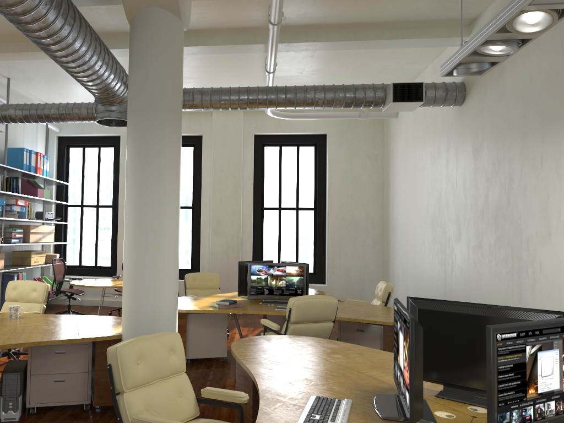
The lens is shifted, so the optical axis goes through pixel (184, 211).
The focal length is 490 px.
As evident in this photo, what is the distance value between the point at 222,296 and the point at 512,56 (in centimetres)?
472

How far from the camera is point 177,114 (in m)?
4.50

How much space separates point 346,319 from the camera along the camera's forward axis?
565 centimetres

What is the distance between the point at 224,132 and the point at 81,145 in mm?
3521

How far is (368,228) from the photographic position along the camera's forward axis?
10.4m

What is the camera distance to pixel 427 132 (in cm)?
779

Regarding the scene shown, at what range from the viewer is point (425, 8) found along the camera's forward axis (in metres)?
5.87

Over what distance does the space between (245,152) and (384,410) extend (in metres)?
8.64

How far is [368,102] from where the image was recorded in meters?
6.60

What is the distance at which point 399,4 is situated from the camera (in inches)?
227

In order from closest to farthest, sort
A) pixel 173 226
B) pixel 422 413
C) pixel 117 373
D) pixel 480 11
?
1. pixel 422 413
2. pixel 117 373
3. pixel 173 226
4. pixel 480 11

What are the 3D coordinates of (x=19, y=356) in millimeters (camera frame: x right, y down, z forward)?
(-2141, 1884, 6341)

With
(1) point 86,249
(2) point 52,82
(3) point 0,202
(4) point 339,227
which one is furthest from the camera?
(1) point 86,249

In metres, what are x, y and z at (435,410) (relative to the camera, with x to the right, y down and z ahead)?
(1.35, 1.07, 2.63)

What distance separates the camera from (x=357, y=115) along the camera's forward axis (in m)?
9.54

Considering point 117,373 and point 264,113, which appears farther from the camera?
point 264,113

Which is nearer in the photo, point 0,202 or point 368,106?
point 368,106

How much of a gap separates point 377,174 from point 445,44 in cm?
420

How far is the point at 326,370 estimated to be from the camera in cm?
338

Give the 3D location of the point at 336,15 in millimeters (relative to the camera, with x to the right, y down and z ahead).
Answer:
(1907, -2450, 6112)

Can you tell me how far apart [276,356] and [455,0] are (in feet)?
15.5

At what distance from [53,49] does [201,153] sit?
690 cm
